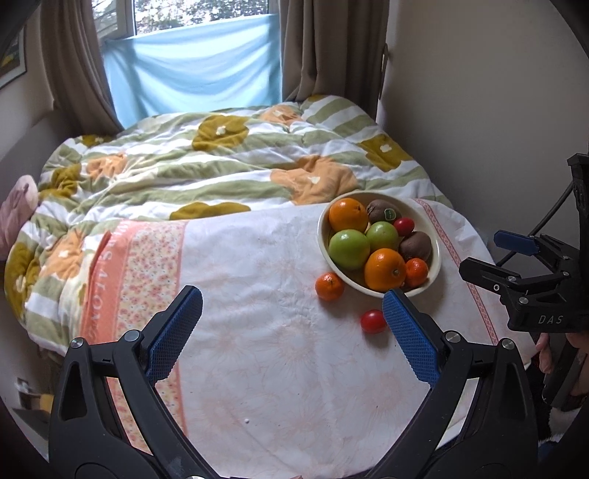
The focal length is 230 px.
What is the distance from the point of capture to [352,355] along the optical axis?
0.23 m

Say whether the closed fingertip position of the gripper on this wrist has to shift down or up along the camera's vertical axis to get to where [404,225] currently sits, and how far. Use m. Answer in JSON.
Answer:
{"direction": "up", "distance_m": 0.034}

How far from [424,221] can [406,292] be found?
0.456ft

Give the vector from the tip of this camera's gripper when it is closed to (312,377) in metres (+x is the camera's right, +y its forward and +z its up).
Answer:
(0.022, 0.086, -0.140)

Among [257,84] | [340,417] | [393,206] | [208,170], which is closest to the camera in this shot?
[340,417]

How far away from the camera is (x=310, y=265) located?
31.9 cm

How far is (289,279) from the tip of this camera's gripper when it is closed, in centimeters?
17.7

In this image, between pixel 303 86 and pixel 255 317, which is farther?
pixel 303 86

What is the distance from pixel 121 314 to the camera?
0.24 meters

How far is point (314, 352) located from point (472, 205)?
900mm

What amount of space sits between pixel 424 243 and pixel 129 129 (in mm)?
1515

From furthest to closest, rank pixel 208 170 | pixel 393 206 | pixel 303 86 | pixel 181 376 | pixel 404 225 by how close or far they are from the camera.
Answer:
pixel 303 86 > pixel 208 170 > pixel 393 206 > pixel 404 225 > pixel 181 376

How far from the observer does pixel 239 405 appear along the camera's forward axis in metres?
0.19

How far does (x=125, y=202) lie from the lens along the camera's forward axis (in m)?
0.66

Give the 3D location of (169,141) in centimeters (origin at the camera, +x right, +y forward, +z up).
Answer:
(-56.0, 86.2, 37.6)

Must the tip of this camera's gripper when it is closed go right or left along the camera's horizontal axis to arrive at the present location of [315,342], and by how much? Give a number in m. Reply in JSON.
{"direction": "right", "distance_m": 0.026}

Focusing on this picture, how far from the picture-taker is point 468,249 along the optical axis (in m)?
0.33

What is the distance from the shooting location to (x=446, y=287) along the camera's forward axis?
29.1 centimetres

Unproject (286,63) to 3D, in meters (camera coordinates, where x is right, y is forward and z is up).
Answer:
(-0.038, 1.007, 0.875)

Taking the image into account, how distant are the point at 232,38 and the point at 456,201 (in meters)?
1.50

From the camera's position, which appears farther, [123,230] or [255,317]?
[123,230]

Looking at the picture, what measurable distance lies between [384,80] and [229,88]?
0.97 m

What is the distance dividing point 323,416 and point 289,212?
1.049ft

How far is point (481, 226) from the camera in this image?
68.7cm

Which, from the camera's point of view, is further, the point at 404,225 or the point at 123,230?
the point at 123,230

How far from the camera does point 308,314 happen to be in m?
0.27

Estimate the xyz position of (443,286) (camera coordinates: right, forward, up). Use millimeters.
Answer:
(236, 292, -98)
